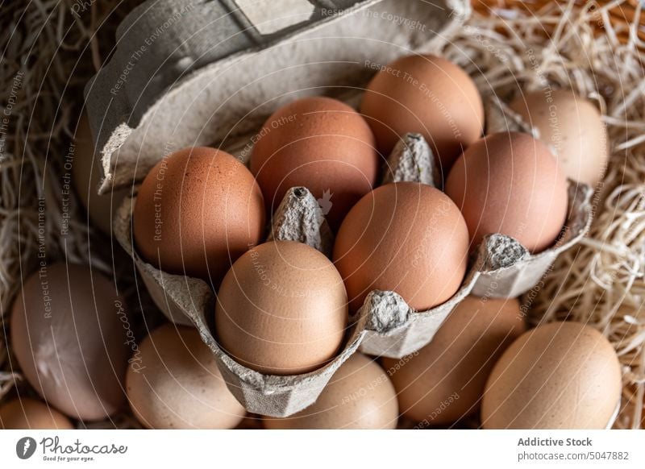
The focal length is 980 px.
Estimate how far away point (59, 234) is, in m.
0.374
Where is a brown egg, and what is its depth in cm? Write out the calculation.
Pixel: (72, 339)
Edges: (51, 265), (94, 420)
Span in the image = sqrt((94 - 51)^2 + (420 - 265)^2) = 161 px
True span ≈ 5.6 cm
Distance from the camera = focal length * true span / span in the image = 980 * 5.6 / 161 = 34.1 cm
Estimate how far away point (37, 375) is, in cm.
33.5
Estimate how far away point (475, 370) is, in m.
0.337
